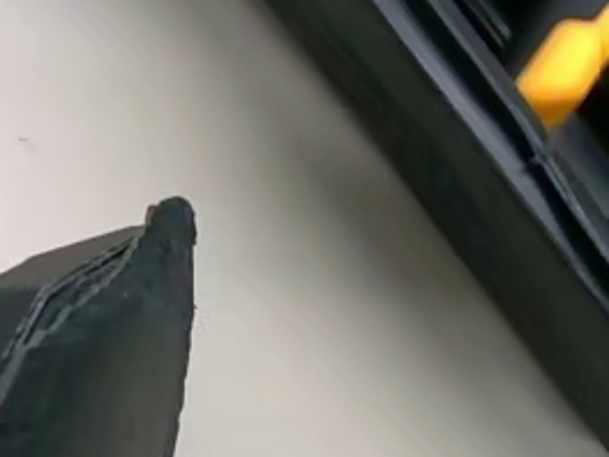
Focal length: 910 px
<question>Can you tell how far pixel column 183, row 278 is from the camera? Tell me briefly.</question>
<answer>Relative to the camera, pixel column 183, row 278 sits at a depth of 98 millimetres.</answer>
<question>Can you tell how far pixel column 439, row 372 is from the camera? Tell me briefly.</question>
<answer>Relative to the camera, pixel column 439, row 372 sits at a depth of 117 millimetres.</answer>
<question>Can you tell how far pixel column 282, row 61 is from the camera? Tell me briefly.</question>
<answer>Relative to the camera, pixel column 282, row 61 sits at a depth of 126 millimetres.</answer>
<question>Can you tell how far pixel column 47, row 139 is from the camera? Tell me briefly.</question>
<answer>Relative to the camera, pixel column 47, row 139 sits at a depth of 118 millimetres.</answer>
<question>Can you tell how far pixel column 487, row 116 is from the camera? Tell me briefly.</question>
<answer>Relative to the camera, pixel column 487, row 116 sits at a depth of 102 millimetres.</answer>
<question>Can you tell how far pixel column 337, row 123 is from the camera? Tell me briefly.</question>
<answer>Relative to the camera, pixel column 337, row 123 sits at a depth of 125 millimetres.</answer>
